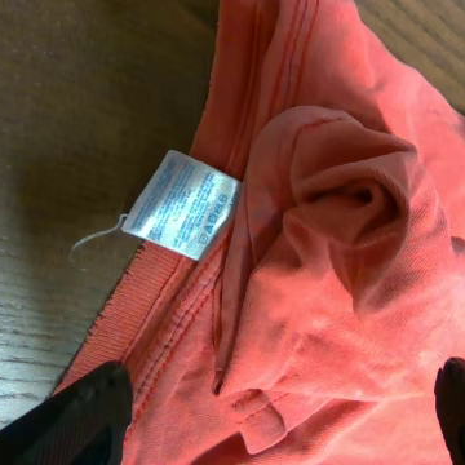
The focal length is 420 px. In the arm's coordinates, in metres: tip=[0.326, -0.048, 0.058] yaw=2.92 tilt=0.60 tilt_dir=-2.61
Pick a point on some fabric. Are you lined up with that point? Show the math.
Fabric: at (406, 256)
Going straight down, the gripper lands at: (209, 321)
Offset right in the image ≈ 0.057 m
Offset up in the image ≈ 0.024 m
Image right, in the arm's axes = (cos(yaw), sin(yaw)) = (cos(2.92), sin(2.92)) = (-0.976, 0.220)
Image up, in the arm's axes = (-sin(yaw), cos(yaw)) = (-0.220, -0.976)
Move = offset right × image right + offset up × image up = 0.057 × (-0.976, 0.220) + 0.024 × (-0.220, -0.976) = (-0.061, -0.011) m
Goal = tip + move = (0.326, -0.048) + (-0.061, -0.011) = (0.265, -0.059) m
Distance to move = √((-0.061)² + (-0.011)²) = 0.062 m
Lined up (within 0.02 m)? 0.062 ≥ 0.02, so no
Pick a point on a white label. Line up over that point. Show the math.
White label: at (180, 213)
Going straight down, the gripper lands at: (209, 321)
Offset right in the image ≈ -0.010 m
Offset up in the image ≈ 0.038 m
Image right, in the arm's axes = (cos(yaw), sin(yaw)) = (cos(2.92), sin(2.92)) = (-0.976, 0.220)
Image up, in the arm's axes = (-sin(yaw), cos(yaw)) = (-0.220, -0.976)
Move = offset right × image right + offset up × image up = -0.010 × (-0.976, 0.220) + 0.038 × (-0.220, -0.976) = (0.001, -0.039) m
Goal = tip + move = (0.326, -0.048) + (0.001, -0.039) = (0.327, -0.087) m
Distance to move = √(0.001² + (-0.039)²) = 0.039 m
Lined up to begin with (within 0.02 m)? 0.039 ≥ 0.02, so no
